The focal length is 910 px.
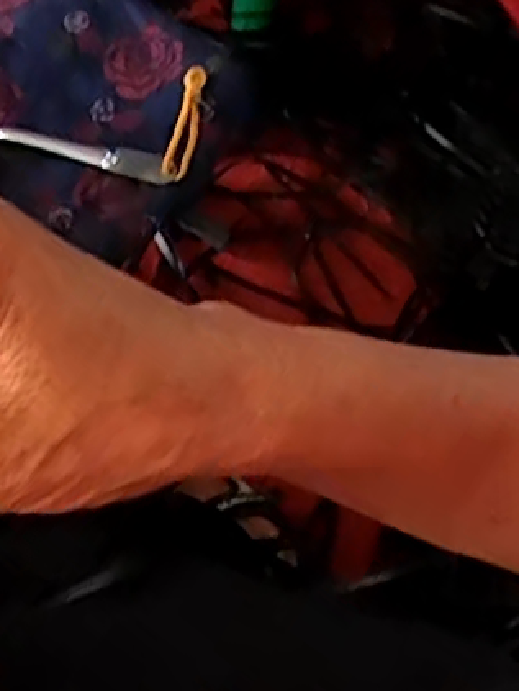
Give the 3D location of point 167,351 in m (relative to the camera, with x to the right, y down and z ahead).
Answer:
(-0.020, 0.001, 0.194)

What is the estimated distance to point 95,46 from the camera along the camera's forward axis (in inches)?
30.83

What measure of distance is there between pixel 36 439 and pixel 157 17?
2.308 feet

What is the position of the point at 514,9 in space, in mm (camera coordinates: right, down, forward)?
(318, -419, 1126)

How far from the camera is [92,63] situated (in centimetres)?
77.9

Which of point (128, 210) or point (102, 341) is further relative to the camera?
point (128, 210)

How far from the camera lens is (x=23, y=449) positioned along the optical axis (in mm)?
178

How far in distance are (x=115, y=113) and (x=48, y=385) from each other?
633 millimetres

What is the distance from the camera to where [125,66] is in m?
0.781

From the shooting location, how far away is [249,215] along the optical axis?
3.498 feet

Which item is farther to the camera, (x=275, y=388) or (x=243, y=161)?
(x=243, y=161)

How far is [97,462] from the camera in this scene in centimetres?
18.7

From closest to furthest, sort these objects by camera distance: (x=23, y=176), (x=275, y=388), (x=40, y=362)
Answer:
(x=40, y=362)
(x=275, y=388)
(x=23, y=176)

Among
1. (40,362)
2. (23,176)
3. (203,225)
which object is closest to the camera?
(40,362)

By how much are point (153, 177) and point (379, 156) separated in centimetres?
44.5

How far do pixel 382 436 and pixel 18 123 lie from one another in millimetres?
617

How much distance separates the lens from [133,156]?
2.475ft

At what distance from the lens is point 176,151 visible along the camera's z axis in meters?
0.751

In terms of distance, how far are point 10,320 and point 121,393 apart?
2.7 cm

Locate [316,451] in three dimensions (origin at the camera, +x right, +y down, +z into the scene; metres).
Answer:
(0.013, 0.025, 0.224)

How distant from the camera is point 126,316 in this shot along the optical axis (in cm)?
19.1

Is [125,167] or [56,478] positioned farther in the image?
[125,167]

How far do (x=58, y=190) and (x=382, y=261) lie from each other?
45.1 centimetres
